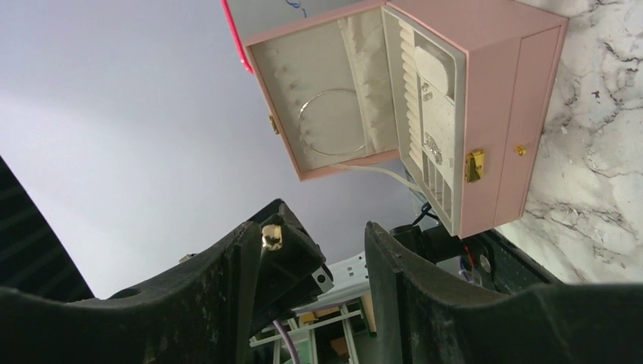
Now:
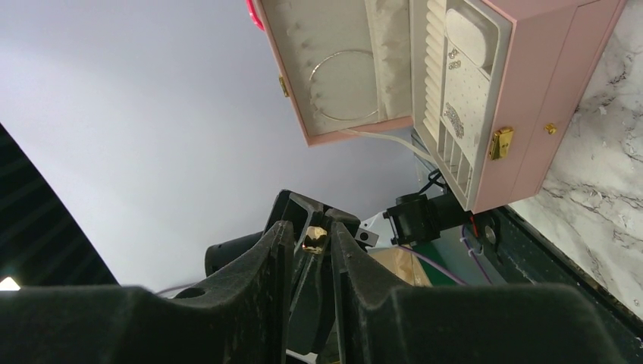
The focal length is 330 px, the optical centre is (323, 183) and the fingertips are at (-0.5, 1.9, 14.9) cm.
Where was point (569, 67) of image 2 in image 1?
[527, 91]
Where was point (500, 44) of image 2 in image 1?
[457, 72]
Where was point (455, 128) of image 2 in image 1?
[434, 155]
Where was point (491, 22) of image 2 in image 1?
[448, 54]
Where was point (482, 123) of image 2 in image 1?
[454, 147]
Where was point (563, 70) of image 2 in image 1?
[521, 94]
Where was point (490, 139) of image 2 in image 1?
[464, 161]
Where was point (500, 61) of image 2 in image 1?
[460, 87]
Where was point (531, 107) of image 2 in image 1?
[498, 130]
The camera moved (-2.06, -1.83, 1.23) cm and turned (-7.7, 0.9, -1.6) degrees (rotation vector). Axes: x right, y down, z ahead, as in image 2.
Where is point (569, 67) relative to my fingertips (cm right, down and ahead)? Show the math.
Match in image 1: (527, 91)
Lens distortion: small
Without the rotation = (527, 91) rotated by (7.7, -0.9, 1.6) degrees = (532, 48)
Shift in x = 532 − 569 = -37 px
Pixels from centre = 532 − 323 = 209 px
Depth = (focal length × move right − pixels from centre × move ahead) ÷ shift = (330 × (-2.06) − 209 × 1.23) ÷ (-37) = (-679.8 − 257.07) ÷ (-37) = -936.87 ÷ (-37) = 25.3 cm
Right of the camera ≈ 19.2 cm
Down from the camera ≈ -9.1 cm
Offset = (right, down, depth) − fingertips = (19.2, -9.1, 25.3) − (-0.5, 1.9, 14.9) = (19.7, -11.0, 10.4) cm
Is that point where the fingertips would close? no
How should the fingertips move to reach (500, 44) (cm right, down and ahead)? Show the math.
Match in image 1: (457, 72)
Lens distortion: small
Without the rotation = (457, 72) rotated by (7.7, -0.9, 1.6) degrees = (462, 25)
Shift in x = 462 − 500 = -38 px
Pixels from centre = 462 − 323 = 139 px
Depth = (focal length × move right − pixels from centre × move ahead) ÷ shift = (330 × (-2.06) − 139 × 1.23) ÷ (-38) = (-679.8 − 170.97) ÷ (-38) = -850.77 ÷ (-38) = 22.4 cm
Right of the camera ≈ 12.2 cm
Down from the camera ≈ -9.6 cm
Offset = (right, down, depth) − fingertips = (12.2, -9.6, 22.4) − (-0.5, 1.9, 14.9) = (12.7, -11.5, 7.5) cm
Is that point where the fingertips would close? no
